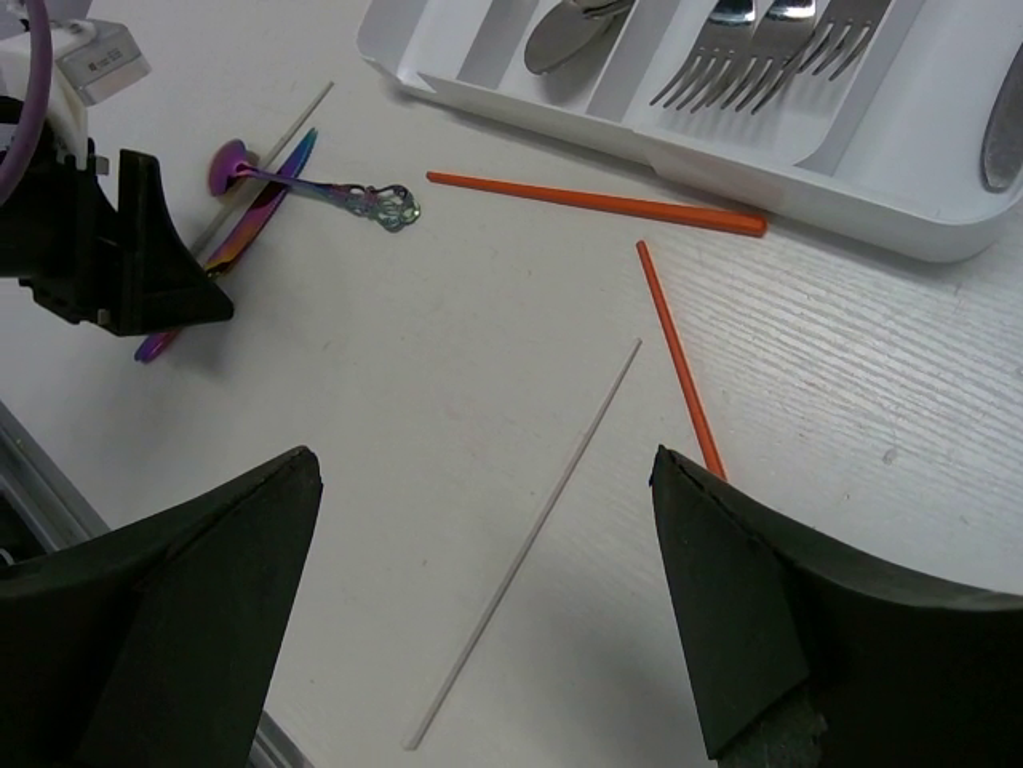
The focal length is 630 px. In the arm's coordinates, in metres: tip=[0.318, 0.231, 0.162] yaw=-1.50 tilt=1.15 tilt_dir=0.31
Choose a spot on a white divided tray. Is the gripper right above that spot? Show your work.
White divided tray: at (868, 156)
Where the gripper would land: (652, 491)
Gap right in the image ≈ 0.097 m
Gap up in the image ≈ 0.132 m
Image right, in the arm's axes = (cos(yaw), sin(yaw)) = (cos(-1.50), sin(-1.50)) = (0.071, -0.997)
Image up, in the arm's axes = (-sin(yaw), cos(yaw)) = (0.997, 0.071)
Move = gap right × image right + gap up × image up = 0.097 × (0.071, -0.997) + 0.132 × (0.997, 0.071) = (0.138, -0.087) m
New position = tip + move = (0.318, 0.231) + (0.138, -0.087) = (0.456, 0.144) m
Length of the move = √(0.138² + (-0.087)²) = 0.163 m
Lined up (within 0.02 m)? 0.163 ≥ 0.02, so no
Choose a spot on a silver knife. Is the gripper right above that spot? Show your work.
Silver knife: at (999, 159)
Where the gripper would land: (652, 491)
Gap right in the image ≈ 0.138 m
Gap up in the image ≈ 0.118 m
Image right, in the arm's axes = (cos(yaw), sin(yaw)) = (cos(-1.50), sin(-1.50)) = (0.071, -0.997)
Image up, in the arm's axes = (-sin(yaw), cos(yaw)) = (0.997, 0.071)
Move = gap right × image right + gap up × image up = 0.138 × (0.071, -0.997) + 0.118 × (0.997, 0.071) = (0.127, -0.129) m
New position = tip + move = (0.318, 0.231) + (0.127, -0.129) = (0.445, 0.102) m
Length of the move = √(0.127² + (-0.129)²) = 0.181 m
Lined up (within 0.02 m)? 0.181 ≥ 0.02, so no
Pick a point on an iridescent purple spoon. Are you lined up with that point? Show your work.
Iridescent purple spoon: at (392, 207)
Where the gripper would land: (652, 491)
Gap right in the image ≈ -0.145 m
Gap up in the image ≈ 0.167 m
Image right, in the arm's axes = (cos(yaw), sin(yaw)) = (cos(-1.50), sin(-1.50)) = (0.071, -0.997)
Image up, in the arm's axes = (-sin(yaw), cos(yaw)) = (0.997, 0.071)
Move = gap right × image right + gap up × image up = -0.145 × (0.071, -0.997) + 0.167 × (0.997, 0.071) = (0.156, 0.156) m
New position = tip + move = (0.318, 0.231) + (0.156, 0.156) = (0.474, 0.387) m
Length of the move = √(0.156² + 0.156²) = 0.221 m
Lined up (within 0.02 m)? 0.221 ≥ 0.02, so no
